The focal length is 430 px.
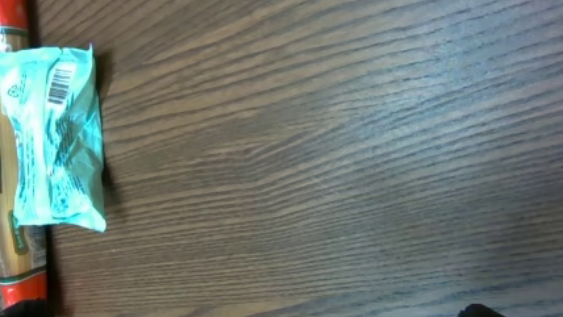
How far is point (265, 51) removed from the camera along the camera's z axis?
0.787 ft

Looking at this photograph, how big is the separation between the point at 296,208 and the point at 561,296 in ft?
0.421

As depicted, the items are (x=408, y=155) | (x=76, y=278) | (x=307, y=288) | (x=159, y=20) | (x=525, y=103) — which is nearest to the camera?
(x=525, y=103)

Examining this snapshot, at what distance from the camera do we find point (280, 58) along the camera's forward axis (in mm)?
237

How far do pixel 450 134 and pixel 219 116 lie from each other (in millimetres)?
128

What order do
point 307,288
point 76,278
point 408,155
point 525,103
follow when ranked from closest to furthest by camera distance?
point 525,103
point 408,155
point 307,288
point 76,278

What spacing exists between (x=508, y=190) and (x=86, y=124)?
0.836 feet

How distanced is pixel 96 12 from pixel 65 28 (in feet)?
0.110

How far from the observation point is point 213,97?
0.256 metres

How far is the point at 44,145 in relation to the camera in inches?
10.65

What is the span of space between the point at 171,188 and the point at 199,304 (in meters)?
0.078

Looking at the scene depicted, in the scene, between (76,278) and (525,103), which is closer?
(525,103)

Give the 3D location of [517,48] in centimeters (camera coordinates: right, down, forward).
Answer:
(10.2, -4.8, 19.2)

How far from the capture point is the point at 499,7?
0.193m

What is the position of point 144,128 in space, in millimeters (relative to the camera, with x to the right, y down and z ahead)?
(-92, -20, 280)

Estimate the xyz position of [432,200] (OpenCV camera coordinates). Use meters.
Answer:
(0.073, 0.021, 0.211)

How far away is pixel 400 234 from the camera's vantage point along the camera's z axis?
21.9cm

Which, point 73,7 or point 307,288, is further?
point 73,7

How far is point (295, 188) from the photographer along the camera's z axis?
0.786ft

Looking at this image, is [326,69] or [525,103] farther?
[326,69]

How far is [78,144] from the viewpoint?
0.281 metres

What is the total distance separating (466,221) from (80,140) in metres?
0.241

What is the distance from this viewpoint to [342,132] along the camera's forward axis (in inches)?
8.90
